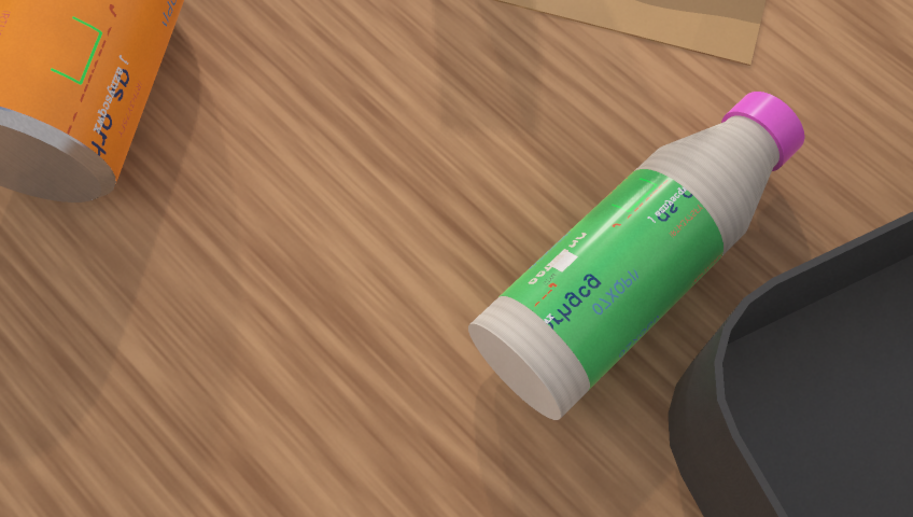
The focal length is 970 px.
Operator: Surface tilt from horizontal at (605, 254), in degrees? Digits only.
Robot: 9
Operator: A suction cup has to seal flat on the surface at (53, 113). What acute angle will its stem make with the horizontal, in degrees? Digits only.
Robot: 50
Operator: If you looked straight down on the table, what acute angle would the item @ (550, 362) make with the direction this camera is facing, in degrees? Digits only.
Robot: 46
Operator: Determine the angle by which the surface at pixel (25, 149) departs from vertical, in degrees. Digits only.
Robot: 0
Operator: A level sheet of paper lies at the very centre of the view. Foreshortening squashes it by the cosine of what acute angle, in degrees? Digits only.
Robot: 22
